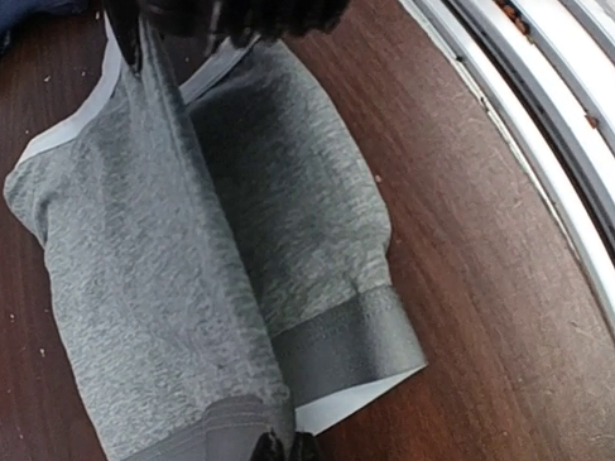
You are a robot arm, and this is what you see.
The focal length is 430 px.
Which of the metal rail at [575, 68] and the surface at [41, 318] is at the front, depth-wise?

metal rail at [575, 68]

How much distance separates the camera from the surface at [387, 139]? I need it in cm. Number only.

18.0

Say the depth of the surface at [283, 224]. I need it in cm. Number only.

17.5

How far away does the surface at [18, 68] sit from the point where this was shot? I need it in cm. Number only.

32.9

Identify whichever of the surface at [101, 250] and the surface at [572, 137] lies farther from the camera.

surface at [101, 250]

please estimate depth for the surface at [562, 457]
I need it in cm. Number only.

12.6

